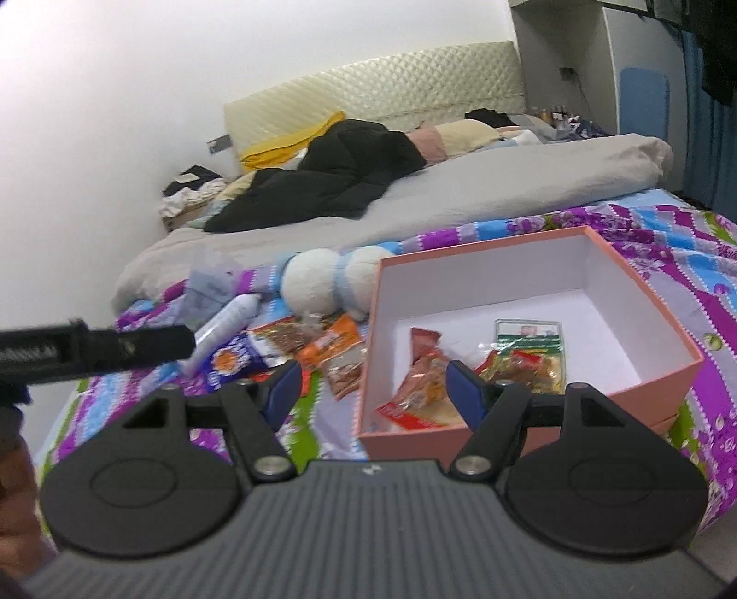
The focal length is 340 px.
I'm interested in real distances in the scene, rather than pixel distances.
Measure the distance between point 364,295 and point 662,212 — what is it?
2.382 feet

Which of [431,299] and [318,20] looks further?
[318,20]

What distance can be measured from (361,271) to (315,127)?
5.001ft

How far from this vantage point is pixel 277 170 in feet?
3.630

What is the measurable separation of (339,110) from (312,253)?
1.498m

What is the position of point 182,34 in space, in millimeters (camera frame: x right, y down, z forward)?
(-1246, -1629, 1507)

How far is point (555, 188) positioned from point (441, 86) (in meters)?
1.348

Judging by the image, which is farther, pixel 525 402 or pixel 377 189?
pixel 377 189

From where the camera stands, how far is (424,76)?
169.0cm

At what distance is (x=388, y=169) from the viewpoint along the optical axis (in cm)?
100.7

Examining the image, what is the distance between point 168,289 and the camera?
0.771 meters

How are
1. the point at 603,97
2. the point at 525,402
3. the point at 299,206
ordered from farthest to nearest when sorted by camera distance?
the point at 603,97 → the point at 299,206 → the point at 525,402

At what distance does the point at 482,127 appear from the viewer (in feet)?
3.885

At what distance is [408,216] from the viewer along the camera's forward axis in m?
0.754

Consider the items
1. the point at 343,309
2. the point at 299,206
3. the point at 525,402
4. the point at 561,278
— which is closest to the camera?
the point at 525,402

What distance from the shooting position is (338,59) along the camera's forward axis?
169.5 centimetres

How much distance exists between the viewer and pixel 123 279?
87.3 cm

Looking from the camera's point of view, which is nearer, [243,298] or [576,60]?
[243,298]

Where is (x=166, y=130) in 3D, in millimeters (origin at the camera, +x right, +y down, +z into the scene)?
(-1391, -1041, 1816)

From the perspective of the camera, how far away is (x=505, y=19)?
1522 mm

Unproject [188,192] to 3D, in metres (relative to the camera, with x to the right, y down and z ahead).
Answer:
(-1.085, -0.542, 1.735)

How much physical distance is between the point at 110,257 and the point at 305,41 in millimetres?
1606

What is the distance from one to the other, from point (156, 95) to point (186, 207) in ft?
2.959
